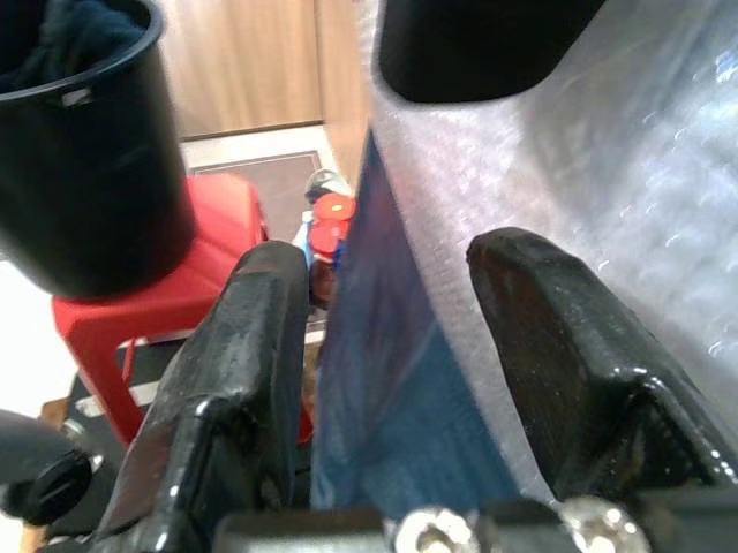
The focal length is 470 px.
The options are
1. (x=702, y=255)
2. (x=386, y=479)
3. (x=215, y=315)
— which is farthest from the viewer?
(x=386, y=479)

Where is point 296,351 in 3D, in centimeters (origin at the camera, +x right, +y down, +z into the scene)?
(-1.1, 1.3, 7.3)

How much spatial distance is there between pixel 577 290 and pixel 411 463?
0.279 metres

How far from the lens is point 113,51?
43.6cm

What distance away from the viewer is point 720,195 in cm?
8.8

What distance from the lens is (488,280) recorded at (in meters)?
0.092

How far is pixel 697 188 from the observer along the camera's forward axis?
91mm

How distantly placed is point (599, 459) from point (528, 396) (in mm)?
16

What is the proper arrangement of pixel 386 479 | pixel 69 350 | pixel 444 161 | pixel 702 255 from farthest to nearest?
pixel 69 350 > pixel 386 479 > pixel 444 161 > pixel 702 255

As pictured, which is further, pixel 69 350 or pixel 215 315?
pixel 69 350

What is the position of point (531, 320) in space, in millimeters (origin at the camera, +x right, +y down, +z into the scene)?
(26, 8, 72)

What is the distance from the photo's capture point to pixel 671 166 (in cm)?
9.4

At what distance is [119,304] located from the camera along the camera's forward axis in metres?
0.558

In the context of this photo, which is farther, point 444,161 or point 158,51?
point 158,51

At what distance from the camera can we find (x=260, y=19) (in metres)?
1.150

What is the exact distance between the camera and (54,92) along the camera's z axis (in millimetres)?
361

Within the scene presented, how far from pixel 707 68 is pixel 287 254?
8.5 centimetres

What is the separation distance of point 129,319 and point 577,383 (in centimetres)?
59.7

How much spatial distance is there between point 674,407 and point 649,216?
5.9cm

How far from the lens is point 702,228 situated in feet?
0.299

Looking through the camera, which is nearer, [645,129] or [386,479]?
[645,129]

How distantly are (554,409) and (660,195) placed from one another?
58mm

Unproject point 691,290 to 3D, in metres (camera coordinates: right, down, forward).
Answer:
(0.067, 0.004, 0.094)
